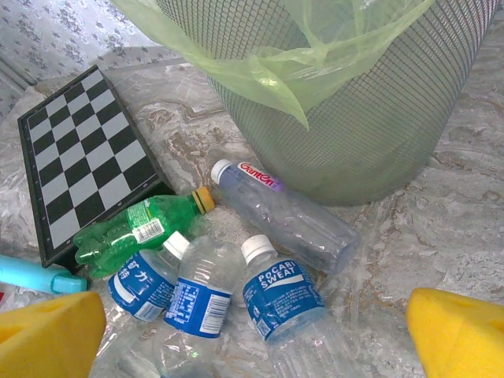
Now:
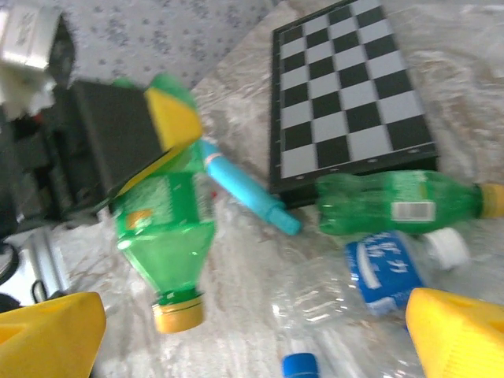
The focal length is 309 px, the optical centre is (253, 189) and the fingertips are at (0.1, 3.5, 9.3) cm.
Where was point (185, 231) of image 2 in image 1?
out of view
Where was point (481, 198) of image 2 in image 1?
[194, 201]
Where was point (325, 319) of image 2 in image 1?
[108, 346]
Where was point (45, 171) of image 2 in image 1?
out of view
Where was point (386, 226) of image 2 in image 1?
[135, 250]
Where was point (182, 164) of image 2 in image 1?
out of view
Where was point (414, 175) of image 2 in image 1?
[143, 203]
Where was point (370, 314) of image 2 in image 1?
[146, 322]
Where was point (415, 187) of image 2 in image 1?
[144, 212]
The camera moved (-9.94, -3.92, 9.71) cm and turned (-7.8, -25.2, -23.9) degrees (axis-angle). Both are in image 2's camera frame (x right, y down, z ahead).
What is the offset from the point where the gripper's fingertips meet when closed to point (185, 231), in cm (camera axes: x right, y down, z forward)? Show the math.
Same point in image 1: out of view, so can't triangulate
Depth by eye ~ 18.0 cm
Right of the camera = (x - centre x) * depth / focal length = (185 - 253) * 18.0 / 309 = -4.0 cm
Down from the camera = (y - centre y) * depth / focal length = (231 - 189) * 18.0 / 309 = 2.4 cm
From the fingertips = (right, down, depth) - fingertips = (-4.0, 2.4, 18.0) - (0.1, 3.5, 9.3) = (-4.1, -1.1, 8.7) cm
Would closing now pinch that exact spot? no
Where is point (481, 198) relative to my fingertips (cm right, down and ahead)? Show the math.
Same point in image 1: (194, 201)
Lens distortion: small
With the camera's turn undone = (194, 201) rotated by (7.8, 25.2, 23.9) degrees = (338, 163)
Shift in x = 338 - 481 = -143 px
Pixels from centre = 338 - 253 = 85 px
Depth = (focal length * move right - pixels from centre * move ahead) / shift = (309 * (-9.94) - 85 * 9.71) / (-143) = (-3071.46 - 825.35) / (-143) = -3896.81 / (-143) = 27.3 cm
Right of the camera ~ 20.5 cm
Down from the camera ~ 0.9 cm
From the fingertips = (right, down, depth) - fingertips = (20.5, 0.9, 27.3) - (0.1, 3.5, 9.3) = (20.4, -2.6, 18.0) cm
Would closing now pinch that exact spot? no
